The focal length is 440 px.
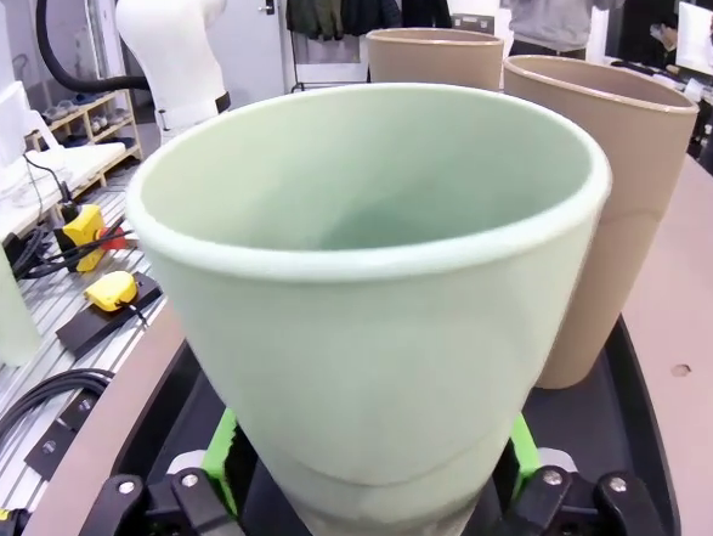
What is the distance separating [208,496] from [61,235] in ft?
2.055

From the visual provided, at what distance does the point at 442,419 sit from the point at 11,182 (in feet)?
3.534

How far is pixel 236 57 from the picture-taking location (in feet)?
12.371

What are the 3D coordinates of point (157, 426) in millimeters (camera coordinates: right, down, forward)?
(-103, 81, 203)

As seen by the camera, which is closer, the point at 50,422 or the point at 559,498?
the point at 559,498

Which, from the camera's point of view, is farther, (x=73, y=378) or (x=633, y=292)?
(x=73, y=378)

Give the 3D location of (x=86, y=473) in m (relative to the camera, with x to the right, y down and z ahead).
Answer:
(-0.143, 0.106, 0.184)

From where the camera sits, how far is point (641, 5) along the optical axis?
115.01 inches

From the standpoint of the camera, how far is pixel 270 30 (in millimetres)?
3592

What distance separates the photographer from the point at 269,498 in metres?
0.179

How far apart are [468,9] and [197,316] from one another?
13.137 feet

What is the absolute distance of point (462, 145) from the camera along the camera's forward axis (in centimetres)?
10.3

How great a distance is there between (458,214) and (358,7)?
12.321 ft

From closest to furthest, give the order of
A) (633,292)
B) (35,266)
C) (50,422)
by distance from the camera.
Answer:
(633,292)
(50,422)
(35,266)

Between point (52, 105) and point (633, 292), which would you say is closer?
point (633, 292)

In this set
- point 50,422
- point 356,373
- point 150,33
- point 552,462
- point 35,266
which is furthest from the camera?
point 35,266

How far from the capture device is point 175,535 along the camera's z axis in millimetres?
90

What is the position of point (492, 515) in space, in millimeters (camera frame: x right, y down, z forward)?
(59, 108, 166)

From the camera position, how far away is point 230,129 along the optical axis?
97 millimetres

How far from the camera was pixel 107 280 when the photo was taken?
1.673 feet

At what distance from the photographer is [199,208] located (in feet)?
0.305

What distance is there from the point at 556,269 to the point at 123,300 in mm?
540

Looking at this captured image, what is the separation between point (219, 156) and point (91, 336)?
477mm
